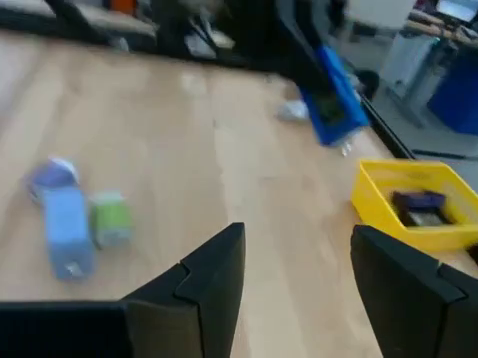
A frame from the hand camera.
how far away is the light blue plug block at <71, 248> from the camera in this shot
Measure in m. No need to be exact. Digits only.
0.24

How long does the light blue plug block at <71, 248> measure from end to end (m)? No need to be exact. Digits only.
0.07

